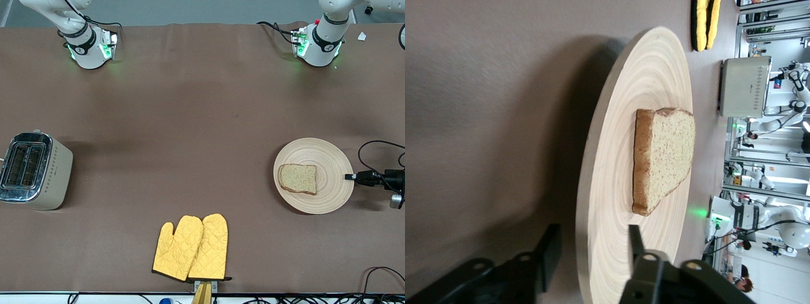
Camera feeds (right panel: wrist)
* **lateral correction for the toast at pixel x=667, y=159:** Right
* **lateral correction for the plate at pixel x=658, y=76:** Right
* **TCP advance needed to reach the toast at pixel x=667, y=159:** 14.3 cm
